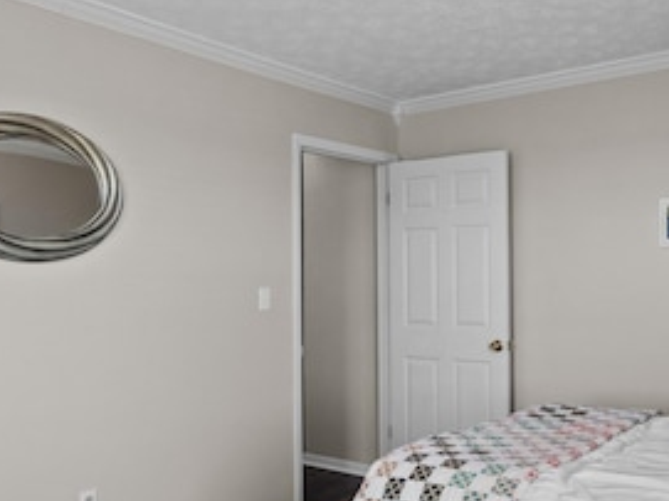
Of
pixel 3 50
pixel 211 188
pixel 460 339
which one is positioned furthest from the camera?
pixel 460 339

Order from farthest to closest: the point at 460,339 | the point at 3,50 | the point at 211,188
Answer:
the point at 460,339 > the point at 211,188 > the point at 3,50

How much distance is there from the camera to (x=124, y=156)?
10.9 feet

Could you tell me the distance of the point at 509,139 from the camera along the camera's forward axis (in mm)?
4313

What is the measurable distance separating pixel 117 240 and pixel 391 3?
1.52 metres

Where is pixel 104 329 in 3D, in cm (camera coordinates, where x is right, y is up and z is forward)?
(-95, -34, 324)

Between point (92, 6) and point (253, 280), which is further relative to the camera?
point (253, 280)

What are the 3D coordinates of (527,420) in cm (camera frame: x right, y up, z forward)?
(77, -68, 289)

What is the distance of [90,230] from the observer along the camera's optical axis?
3152 mm

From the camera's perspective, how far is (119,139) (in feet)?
10.9

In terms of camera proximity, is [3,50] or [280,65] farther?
[280,65]

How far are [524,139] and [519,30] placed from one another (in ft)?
3.10

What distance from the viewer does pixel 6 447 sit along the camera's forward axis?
2.92 meters

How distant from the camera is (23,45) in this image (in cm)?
305

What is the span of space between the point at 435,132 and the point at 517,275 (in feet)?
3.48

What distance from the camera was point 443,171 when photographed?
4449mm

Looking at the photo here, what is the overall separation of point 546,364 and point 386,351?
3.45ft

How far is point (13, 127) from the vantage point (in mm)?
2967

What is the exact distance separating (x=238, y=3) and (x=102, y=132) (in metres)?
0.78

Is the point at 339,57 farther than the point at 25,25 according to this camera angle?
Yes

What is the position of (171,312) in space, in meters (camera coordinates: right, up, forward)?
(-0.73, -0.29, 3.49)

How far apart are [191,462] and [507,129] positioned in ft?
8.25

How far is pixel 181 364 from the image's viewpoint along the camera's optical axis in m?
3.52
